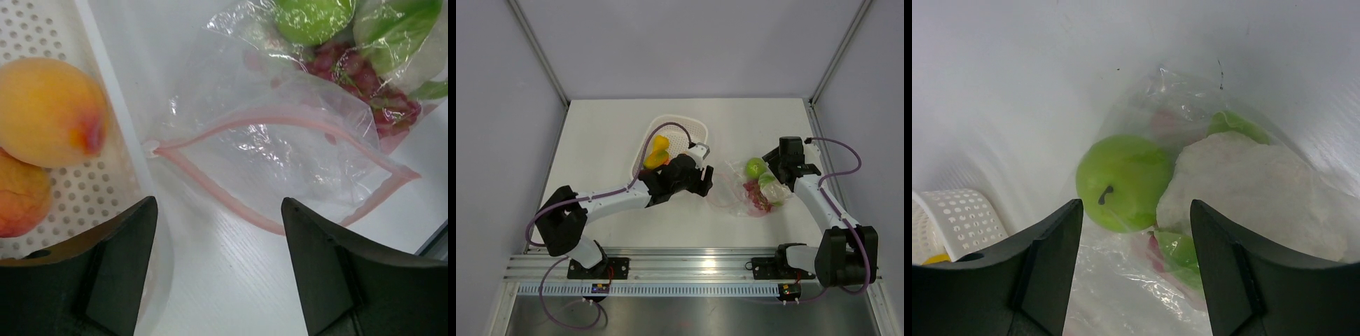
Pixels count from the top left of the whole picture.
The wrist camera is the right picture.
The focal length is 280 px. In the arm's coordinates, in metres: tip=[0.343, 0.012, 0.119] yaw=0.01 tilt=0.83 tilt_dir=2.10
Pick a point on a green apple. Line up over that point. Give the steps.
Green apple: at (1122, 184)
Spot straight below the gripper: (1166, 189)
Error right in the picture ≈ -0.033 m
Error up in the picture ≈ 0.001 m
Picture right, in the arm's axes = (cos(yaw), sin(yaw)) = (cos(0.01), sin(0.01)) = (1.000, 0.010)
Picture up, in the arm's axes = (-sin(yaw), cos(yaw)) = (-0.010, 1.000)
Move = error right * picture right + error up * picture up = -0.033 * (1.000, 0.010) + 0.001 * (-0.010, 1.000) = (-0.033, 0.001) m
Target = tip + move = (0.343, 0.012) + (-0.033, 0.001) = (0.310, 0.013) m
Length of the move = sqrt((-0.033)^2 + 0.001^2) = 0.033 m
Lined up before moving (within 0.02 m)? 0.033 >= 0.02, so no
